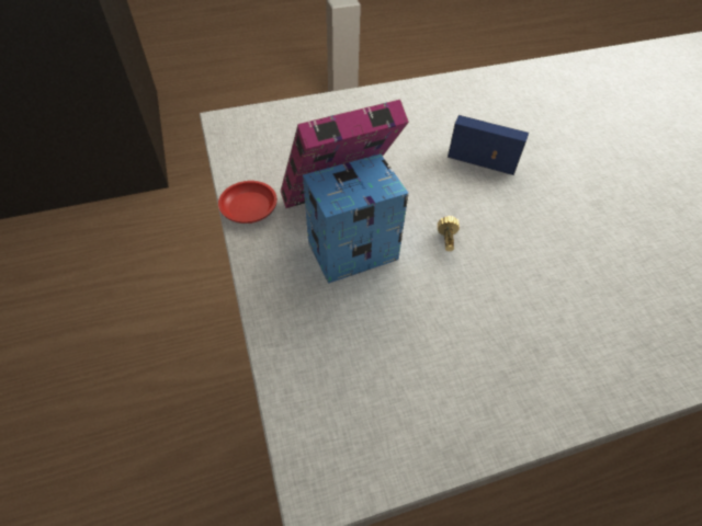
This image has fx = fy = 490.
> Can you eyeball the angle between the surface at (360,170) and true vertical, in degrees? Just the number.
90
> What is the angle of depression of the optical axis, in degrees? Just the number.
52
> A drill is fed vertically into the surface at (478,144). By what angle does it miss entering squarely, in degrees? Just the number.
90
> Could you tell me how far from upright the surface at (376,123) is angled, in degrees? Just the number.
59
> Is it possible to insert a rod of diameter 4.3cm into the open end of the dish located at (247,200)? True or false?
True
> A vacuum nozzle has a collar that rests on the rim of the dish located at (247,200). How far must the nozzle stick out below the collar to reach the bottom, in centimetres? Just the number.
1.1
